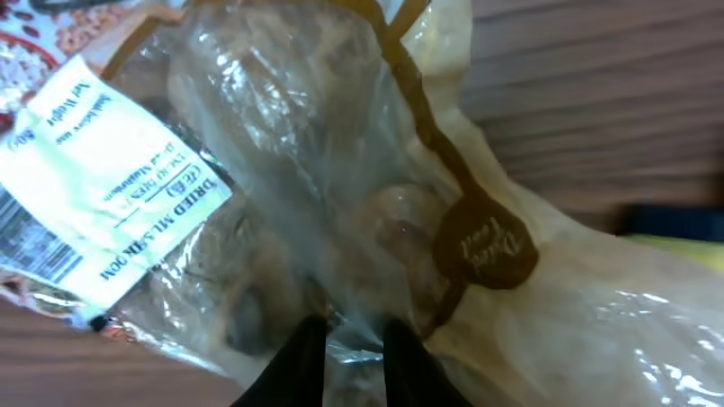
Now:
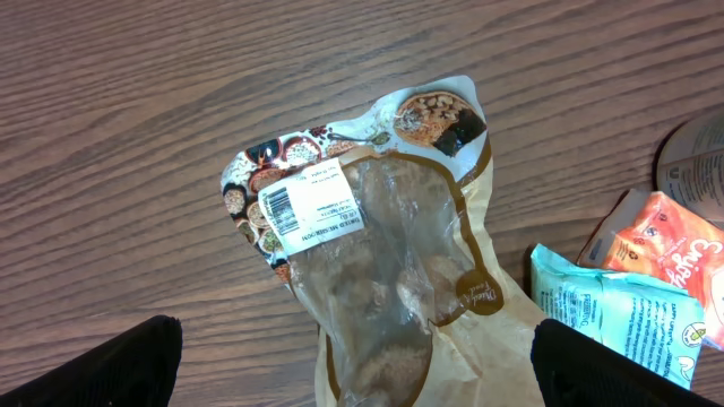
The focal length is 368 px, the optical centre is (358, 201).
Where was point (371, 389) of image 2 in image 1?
out of view
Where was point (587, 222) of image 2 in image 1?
out of view
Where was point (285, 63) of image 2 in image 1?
out of view
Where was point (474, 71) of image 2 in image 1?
out of view
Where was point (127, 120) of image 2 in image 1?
out of view
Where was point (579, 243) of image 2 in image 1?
out of view
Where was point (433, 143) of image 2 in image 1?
out of view
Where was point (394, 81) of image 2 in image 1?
out of view
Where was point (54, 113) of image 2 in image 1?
out of view
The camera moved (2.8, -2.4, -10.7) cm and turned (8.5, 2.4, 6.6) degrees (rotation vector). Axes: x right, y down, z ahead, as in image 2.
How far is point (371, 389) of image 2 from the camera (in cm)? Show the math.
Match in image 1: out of view, so can't triangulate
Estimated depth ≈ 18.1 cm
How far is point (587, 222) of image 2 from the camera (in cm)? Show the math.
Match in image 1: out of view, so can't triangulate
Estimated depth ≈ 20.5 cm
